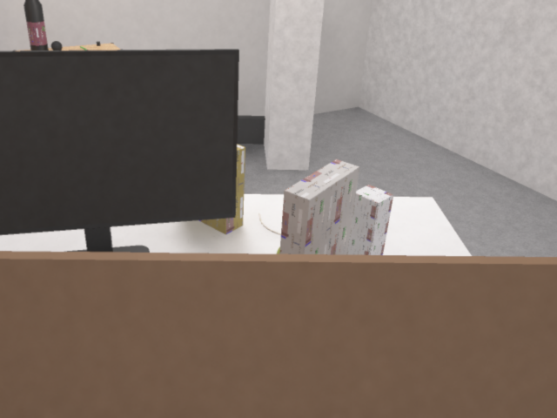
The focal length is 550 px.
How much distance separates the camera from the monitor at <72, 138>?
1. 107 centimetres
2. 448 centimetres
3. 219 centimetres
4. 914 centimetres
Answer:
1.
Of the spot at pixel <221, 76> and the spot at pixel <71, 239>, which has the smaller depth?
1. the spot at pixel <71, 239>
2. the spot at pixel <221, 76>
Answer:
2.
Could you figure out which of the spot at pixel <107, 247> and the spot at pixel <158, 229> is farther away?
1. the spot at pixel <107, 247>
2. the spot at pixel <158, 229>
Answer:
2.
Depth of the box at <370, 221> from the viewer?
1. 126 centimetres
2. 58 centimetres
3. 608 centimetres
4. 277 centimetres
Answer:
1.
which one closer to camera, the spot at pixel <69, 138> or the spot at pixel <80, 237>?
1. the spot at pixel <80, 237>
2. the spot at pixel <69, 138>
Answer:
2.
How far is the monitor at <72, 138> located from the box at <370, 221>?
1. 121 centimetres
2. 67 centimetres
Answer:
2.
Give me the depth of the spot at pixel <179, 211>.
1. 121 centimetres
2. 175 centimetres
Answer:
1.
